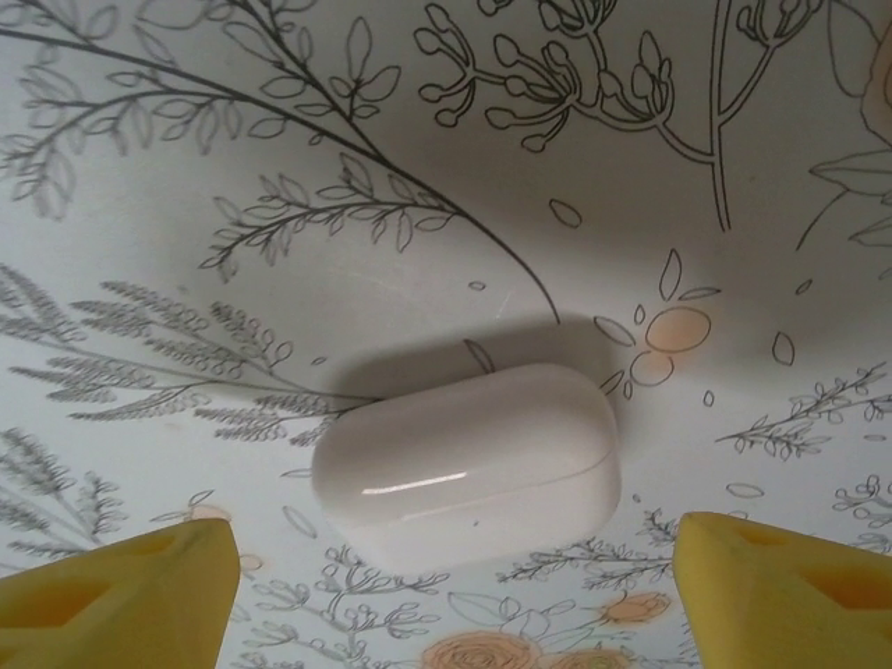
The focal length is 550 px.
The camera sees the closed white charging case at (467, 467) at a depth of 9.8cm.
